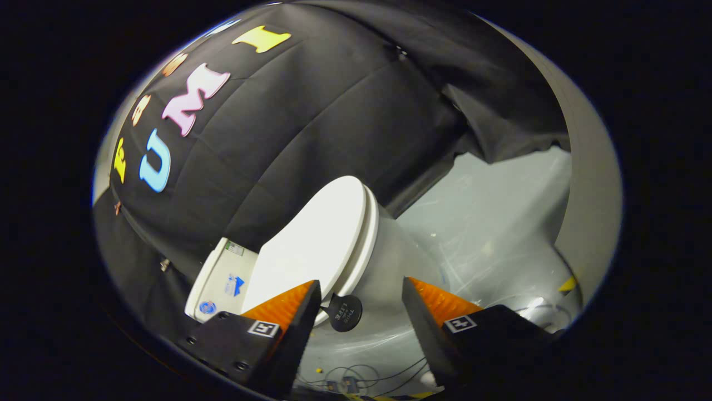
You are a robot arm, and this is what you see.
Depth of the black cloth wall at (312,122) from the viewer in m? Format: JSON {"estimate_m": 0.604}
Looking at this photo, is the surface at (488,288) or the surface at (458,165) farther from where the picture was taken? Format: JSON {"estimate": "surface at (458,165)"}
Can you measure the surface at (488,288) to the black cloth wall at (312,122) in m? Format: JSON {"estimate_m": 0.875}
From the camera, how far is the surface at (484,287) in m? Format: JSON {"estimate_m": 0.401}
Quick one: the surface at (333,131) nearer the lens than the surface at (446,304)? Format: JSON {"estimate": false}
